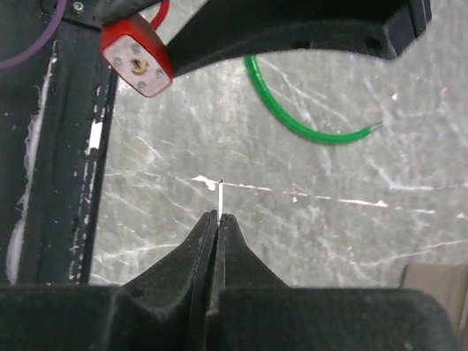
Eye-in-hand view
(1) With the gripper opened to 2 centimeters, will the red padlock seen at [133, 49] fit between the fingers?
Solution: no
